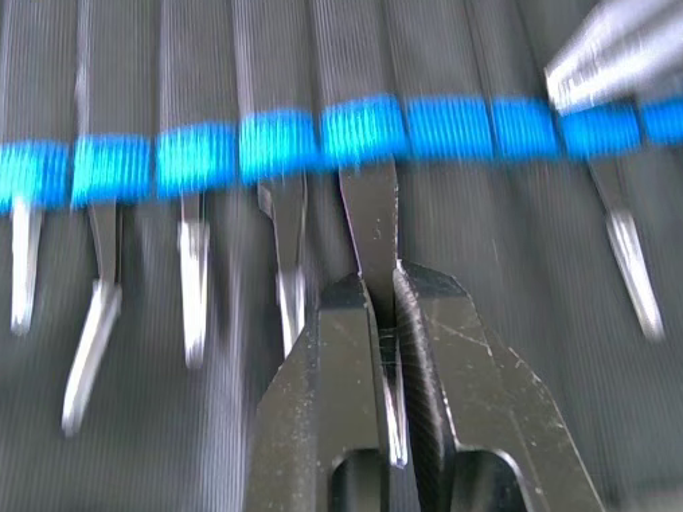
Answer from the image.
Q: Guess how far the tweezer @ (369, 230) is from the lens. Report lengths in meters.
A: 0.108 meters.
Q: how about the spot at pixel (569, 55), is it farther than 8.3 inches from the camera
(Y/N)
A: N
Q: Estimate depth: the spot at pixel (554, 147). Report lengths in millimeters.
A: About 119 millimeters.
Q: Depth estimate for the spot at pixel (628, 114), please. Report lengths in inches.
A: Depth: 4.7 inches.
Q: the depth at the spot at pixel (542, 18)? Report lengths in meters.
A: About 0.127 meters from the camera.
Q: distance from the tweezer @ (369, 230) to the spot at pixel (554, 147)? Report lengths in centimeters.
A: About 4.8 centimeters.
